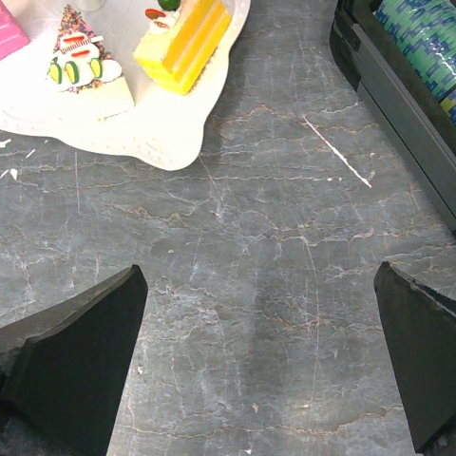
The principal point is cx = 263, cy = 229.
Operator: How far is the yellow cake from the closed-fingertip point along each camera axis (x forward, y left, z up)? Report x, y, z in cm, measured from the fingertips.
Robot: 10.5, 5.2, 13.2
